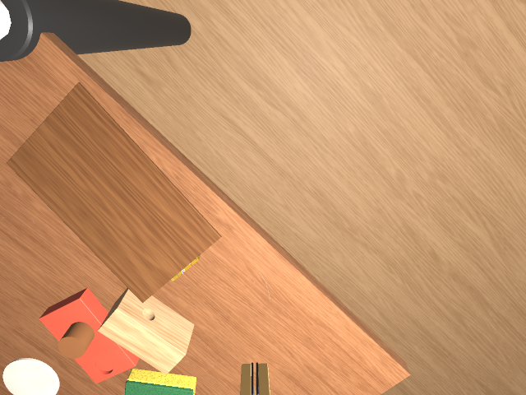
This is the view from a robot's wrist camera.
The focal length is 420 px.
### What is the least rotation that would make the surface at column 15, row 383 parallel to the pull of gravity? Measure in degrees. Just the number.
90

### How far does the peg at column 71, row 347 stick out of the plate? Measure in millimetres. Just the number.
31

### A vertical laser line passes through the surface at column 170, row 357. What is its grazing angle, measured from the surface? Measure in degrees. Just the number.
90

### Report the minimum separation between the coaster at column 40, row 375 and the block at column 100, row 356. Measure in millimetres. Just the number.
67

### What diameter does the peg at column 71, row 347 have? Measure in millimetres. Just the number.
36

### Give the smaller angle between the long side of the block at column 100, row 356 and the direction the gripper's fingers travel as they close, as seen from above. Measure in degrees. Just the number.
61

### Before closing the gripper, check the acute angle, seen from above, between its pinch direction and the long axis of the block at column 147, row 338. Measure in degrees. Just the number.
40

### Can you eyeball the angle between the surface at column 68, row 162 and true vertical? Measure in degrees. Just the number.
82

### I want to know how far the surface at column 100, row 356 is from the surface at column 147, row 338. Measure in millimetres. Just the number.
111

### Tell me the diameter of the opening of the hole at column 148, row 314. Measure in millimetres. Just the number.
19

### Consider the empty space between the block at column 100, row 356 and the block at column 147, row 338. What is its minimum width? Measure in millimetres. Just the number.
19

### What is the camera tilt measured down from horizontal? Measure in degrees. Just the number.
69

